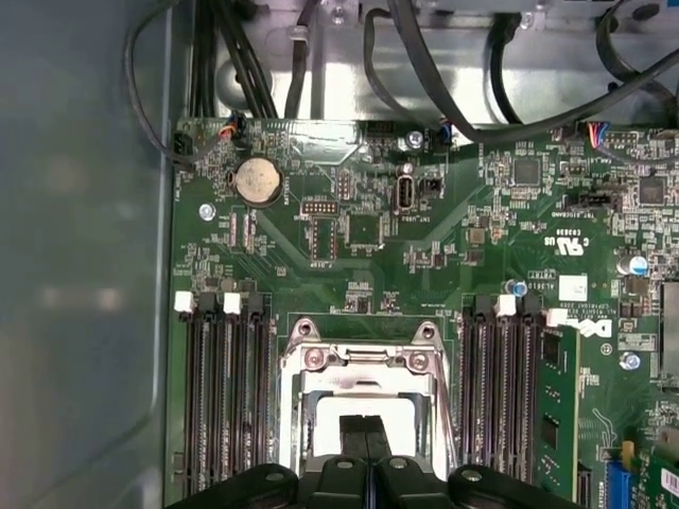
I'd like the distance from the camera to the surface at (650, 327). around 19.1 cm
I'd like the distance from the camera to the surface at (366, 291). around 19.2 cm
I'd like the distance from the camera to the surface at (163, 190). around 18.8 cm
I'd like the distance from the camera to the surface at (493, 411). around 18.8 cm
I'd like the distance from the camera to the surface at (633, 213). around 19.2 cm
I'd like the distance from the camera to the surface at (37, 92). around 11.2 cm
